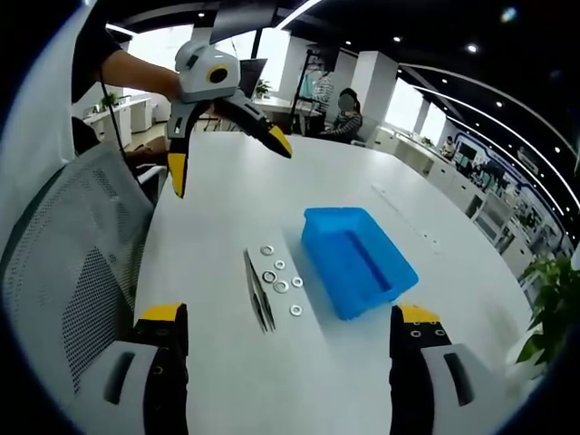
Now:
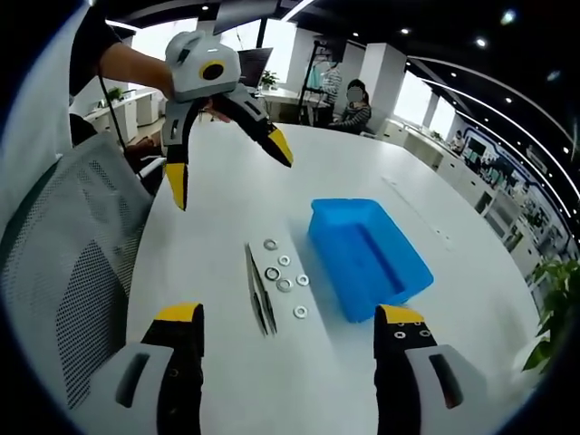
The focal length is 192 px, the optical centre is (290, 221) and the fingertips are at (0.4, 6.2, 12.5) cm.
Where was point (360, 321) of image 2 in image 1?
[350, 318]
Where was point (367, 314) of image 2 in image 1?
[356, 311]
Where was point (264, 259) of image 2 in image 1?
[261, 264]
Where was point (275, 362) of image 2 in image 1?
[274, 356]
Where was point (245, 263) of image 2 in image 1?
[244, 267]
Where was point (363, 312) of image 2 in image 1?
[353, 310]
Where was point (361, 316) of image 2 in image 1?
[351, 314]
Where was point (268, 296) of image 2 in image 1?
[266, 297]
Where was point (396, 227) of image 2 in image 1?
[383, 234]
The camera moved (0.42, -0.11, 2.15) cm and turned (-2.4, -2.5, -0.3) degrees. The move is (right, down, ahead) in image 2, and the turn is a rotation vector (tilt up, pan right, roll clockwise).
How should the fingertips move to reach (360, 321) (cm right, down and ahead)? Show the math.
Same point in image 1: (350, 318)
Lens distortion: too large to triangulate
Depth by eye ≈ 17.7 cm
Right of the camera ≈ 7.5 cm
Down from the camera ≈ 10.8 cm
From the fingertips = (right, down, depth) - fingertips = (7.5, 10.8, 17.7) - (0.4, 6.2, 12.5) = (7.1, 4.6, 5.2) cm
Would the fingertips close on that exact spot? no
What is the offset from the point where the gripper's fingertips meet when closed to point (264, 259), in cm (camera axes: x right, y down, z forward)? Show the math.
Same point in image 1: (261, 264)
Lens distortion: small
Corrected for the turn = (261, 264) rotated by (2.4, 2.5, 0.3) degrees = (270, 255)
Shift in x = 270 - 264 = 6 px, too small to triangulate
Depth by eye ≈ 23.5 cm
Right of the camera ≈ -3.3 cm
Down from the camera ≈ 4.8 cm
From the fingertips = (right, down, depth) - fingertips = (-3.3, 4.8, 23.5) - (0.4, 6.2, 12.5) = (-3.7, -1.4, 11.0) cm
Would the fingertips close on that exact spot? no
